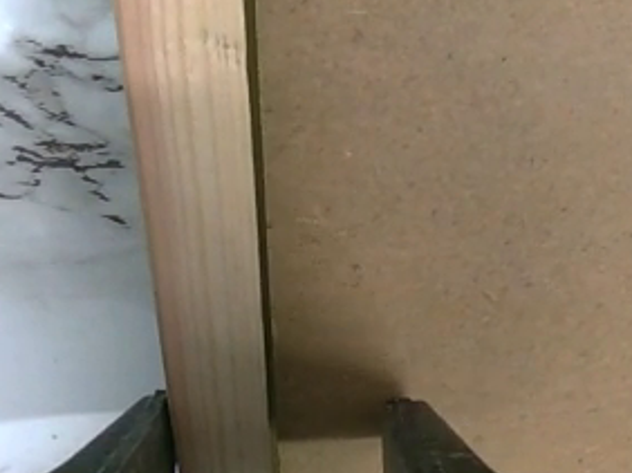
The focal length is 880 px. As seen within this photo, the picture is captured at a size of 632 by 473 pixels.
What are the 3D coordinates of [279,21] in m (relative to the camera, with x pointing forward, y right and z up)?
(0.119, -0.005, 0.028)

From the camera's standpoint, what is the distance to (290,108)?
12.5cm

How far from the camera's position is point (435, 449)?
0.373ft

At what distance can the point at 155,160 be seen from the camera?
0.355 feet

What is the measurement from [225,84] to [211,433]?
0.052 metres

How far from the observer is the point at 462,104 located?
128mm

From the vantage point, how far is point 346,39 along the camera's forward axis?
0.122m

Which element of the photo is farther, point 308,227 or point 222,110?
point 308,227

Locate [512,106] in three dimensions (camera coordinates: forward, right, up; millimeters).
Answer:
(129, 29, 19)

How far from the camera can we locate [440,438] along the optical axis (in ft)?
0.389

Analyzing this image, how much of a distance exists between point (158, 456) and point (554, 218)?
0.071 meters

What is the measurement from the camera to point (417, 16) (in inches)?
4.80

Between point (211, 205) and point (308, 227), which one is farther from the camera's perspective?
point (308, 227)

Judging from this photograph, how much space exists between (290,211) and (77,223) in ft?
0.110

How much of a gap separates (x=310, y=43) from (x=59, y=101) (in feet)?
0.122

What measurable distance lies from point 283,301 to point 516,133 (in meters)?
0.044

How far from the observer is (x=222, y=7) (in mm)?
102

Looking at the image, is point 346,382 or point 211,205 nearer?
point 211,205

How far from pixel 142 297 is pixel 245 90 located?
0.052 metres

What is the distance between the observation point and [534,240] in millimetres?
140

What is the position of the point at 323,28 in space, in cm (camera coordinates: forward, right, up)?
(12.1, 0.1, 2.8)
